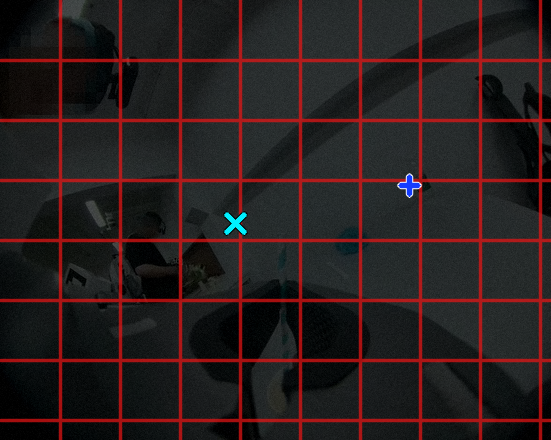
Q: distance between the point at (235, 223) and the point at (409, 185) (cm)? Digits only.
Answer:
160.5
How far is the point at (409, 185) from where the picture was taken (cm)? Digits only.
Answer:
62.7
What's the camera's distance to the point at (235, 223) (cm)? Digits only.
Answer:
160.6
